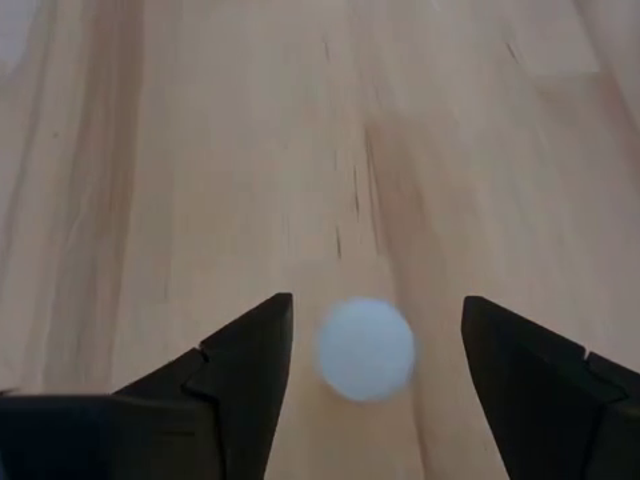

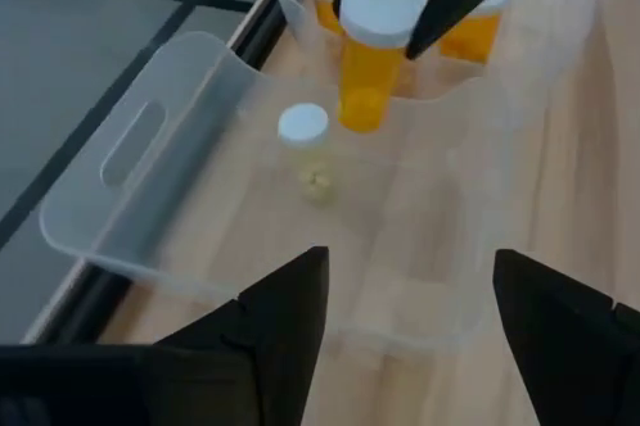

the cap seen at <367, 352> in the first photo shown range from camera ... 11.3cm
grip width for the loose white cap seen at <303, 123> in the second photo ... 2.6cm
